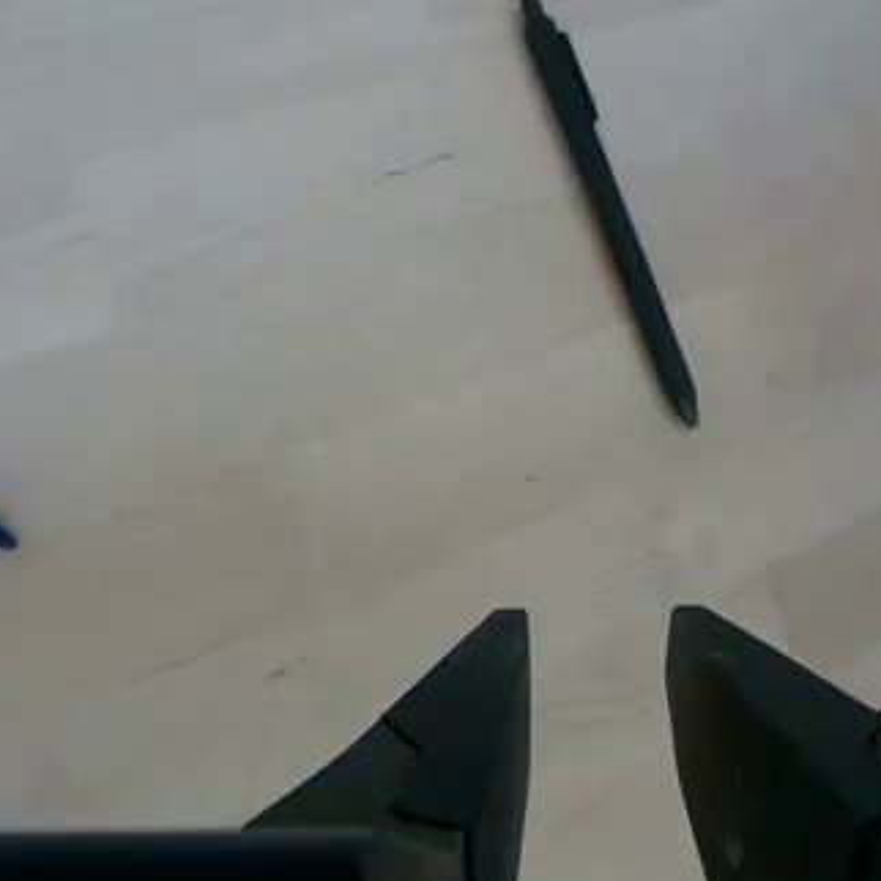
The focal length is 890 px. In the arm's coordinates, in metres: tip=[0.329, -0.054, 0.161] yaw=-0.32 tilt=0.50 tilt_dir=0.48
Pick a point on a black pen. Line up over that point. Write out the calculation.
Black pen: pixel (548, 42)
Going straight down, the gripper lands at: (350, 564)
Gap right in the image: about 0.060 m
Gap up in the image: about 0.163 m
Image right, in the arm's axes = (cos(yaw), sin(yaw)) = (cos(-0.32), sin(-0.32)) = (0.949, -0.315)
Image up, in the arm's axes = (-sin(yaw), cos(yaw)) = (0.315, 0.949)
Move = gap right * image right + gap up * image up = 0.060 * (0.949, -0.315) + 0.163 * (0.315, 0.949) = (0.108, 0.136) m
Goal = tip + move = (0.329, -0.054) + (0.108, 0.136) = (0.437, 0.082) m
Length of the move = sqrt(0.108^2 + 0.136^2) = 0.174 m
Lined up before the move (within 0.02 m)? 0.174 >= 0.02, so no
